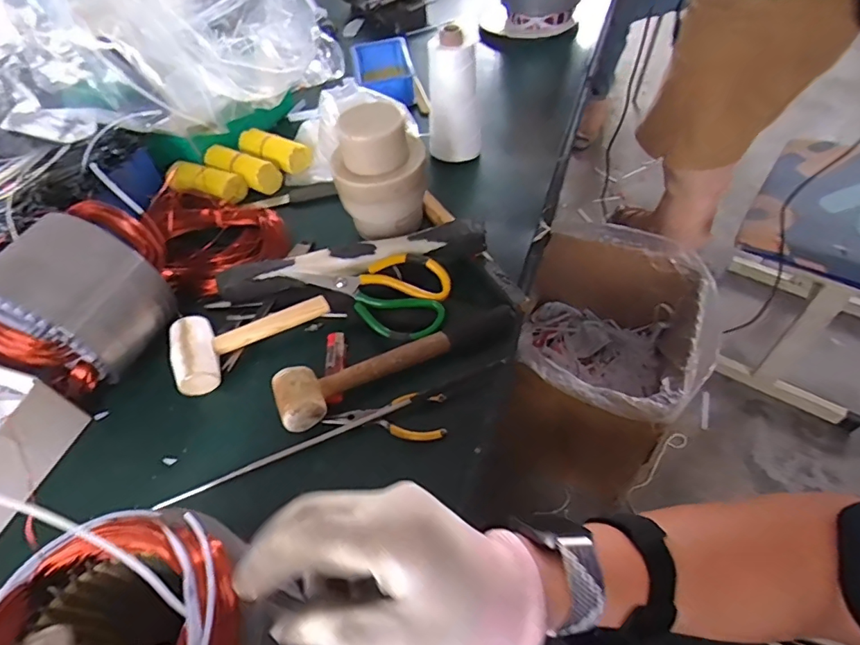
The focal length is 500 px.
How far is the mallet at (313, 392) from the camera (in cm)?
51.1
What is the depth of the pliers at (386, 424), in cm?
49.5
